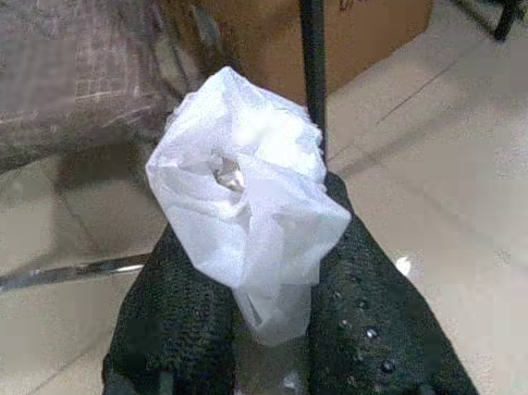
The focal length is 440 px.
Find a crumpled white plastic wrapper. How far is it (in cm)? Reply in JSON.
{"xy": [241, 194], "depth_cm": 6.6}
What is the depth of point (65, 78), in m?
0.525
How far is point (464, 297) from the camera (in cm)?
68.5
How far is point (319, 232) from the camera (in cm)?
6.4
